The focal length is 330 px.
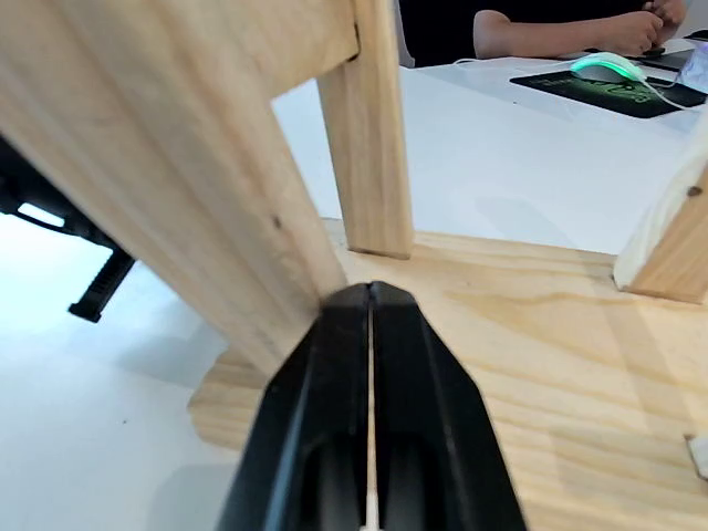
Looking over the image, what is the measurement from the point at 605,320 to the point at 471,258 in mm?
66

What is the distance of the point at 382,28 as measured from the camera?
128 mm

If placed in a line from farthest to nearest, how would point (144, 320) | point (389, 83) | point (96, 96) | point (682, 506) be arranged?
point (144, 320) → point (389, 83) → point (682, 506) → point (96, 96)

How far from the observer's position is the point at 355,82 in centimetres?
14.0

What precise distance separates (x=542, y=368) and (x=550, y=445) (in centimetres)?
2.9

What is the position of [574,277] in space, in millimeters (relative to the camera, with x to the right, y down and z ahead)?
(107, -2, 168)

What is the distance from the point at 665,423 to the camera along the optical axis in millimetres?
118

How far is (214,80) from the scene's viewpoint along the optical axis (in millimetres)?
61

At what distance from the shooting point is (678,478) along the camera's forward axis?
0.347ft

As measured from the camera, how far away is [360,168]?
16.6cm

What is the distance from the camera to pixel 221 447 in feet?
0.452

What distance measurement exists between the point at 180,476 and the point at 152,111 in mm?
128

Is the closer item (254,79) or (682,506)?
(254,79)

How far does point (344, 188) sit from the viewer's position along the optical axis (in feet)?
0.577

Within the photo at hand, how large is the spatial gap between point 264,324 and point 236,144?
0.183 ft

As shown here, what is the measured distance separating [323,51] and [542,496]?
0.159 metres

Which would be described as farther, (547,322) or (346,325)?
(547,322)

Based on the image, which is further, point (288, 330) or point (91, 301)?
point (91, 301)

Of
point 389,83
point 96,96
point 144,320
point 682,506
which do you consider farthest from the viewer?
point 144,320

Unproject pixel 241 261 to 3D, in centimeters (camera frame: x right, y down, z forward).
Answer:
(-3.0, -0.5, 8.5)

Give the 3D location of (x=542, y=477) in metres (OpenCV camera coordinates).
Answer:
(0.059, 0.063, 0.108)

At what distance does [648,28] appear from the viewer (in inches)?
26.55

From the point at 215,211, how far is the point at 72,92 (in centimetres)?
3.1
